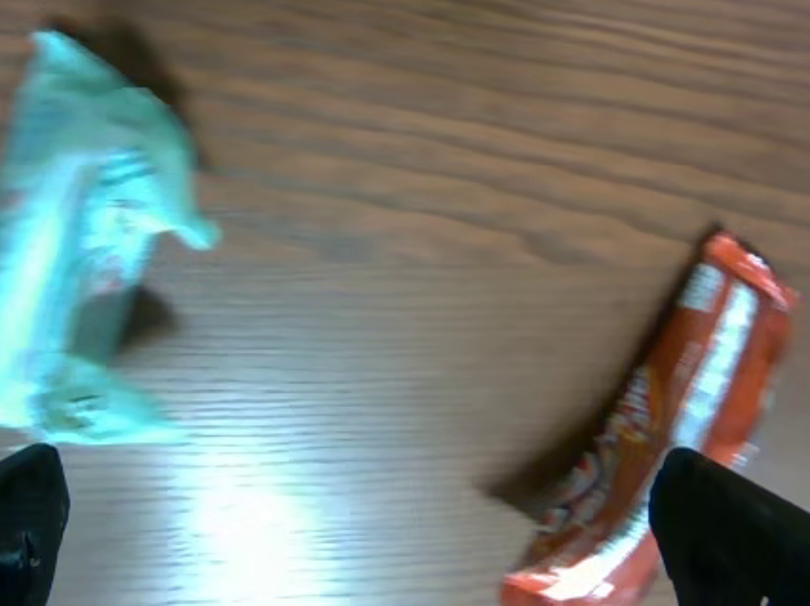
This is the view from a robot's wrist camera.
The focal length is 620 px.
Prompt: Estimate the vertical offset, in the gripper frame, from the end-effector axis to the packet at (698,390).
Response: 78mm down.

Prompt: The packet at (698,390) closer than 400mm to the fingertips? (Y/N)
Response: Y.

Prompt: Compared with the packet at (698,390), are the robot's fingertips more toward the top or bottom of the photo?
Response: Bottom.

